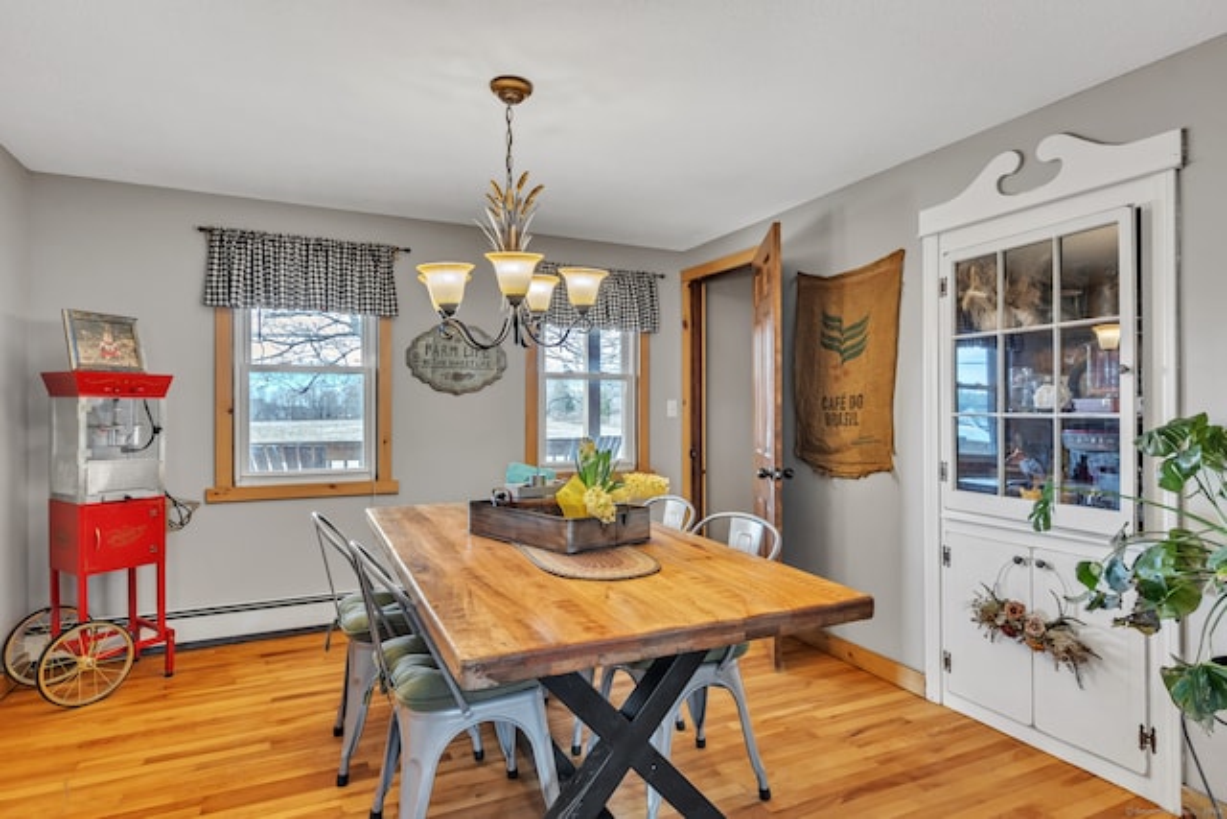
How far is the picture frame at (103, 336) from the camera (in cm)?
324.8
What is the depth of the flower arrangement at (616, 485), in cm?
232.4
